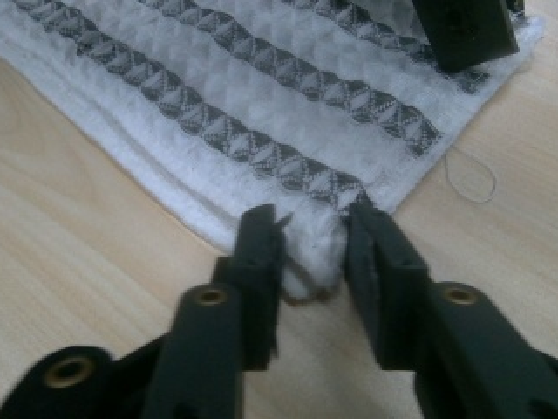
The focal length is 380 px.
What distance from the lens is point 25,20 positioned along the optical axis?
0.526 ft

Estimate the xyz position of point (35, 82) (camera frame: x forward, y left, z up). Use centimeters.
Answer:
(14.7, 9.6, 5.0)

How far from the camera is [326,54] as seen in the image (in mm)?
130

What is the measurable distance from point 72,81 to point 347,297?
0.407 feet

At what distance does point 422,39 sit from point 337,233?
3.29 inches

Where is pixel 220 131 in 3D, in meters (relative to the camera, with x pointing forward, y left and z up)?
(0.113, 0.017, 0.023)

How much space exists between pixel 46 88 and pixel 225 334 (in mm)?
137

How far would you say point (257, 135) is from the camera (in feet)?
0.365

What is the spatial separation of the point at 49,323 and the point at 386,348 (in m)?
0.095

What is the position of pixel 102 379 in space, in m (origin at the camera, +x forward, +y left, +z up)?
(0.054, 0.025, -0.024)

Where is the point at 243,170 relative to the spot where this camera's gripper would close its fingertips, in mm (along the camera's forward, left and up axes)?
(-8, 18, 17)

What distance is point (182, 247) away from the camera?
112 mm

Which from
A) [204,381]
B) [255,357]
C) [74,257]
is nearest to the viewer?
[204,381]

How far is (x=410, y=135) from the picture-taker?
0.107 meters

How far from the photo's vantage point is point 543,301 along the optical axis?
0.108 meters

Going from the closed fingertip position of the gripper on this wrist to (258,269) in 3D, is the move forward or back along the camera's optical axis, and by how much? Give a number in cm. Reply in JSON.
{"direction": "back", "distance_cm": 4.2}

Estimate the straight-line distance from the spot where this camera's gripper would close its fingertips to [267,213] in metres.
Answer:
0.025

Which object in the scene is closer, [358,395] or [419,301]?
[419,301]

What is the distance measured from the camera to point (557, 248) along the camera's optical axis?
0.115 metres

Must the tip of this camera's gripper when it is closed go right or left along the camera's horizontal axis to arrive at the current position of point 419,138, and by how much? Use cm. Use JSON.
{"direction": "right", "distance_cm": 3.1}

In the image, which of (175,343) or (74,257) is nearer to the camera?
(175,343)

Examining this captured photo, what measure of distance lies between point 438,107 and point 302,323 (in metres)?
0.076

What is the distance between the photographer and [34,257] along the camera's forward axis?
119 millimetres

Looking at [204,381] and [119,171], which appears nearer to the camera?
[204,381]

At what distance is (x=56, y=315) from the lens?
111mm

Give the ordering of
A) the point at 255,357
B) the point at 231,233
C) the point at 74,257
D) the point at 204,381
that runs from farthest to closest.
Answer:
the point at 74,257 → the point at 231,233 → the point at 255,357 → the point at 204,381
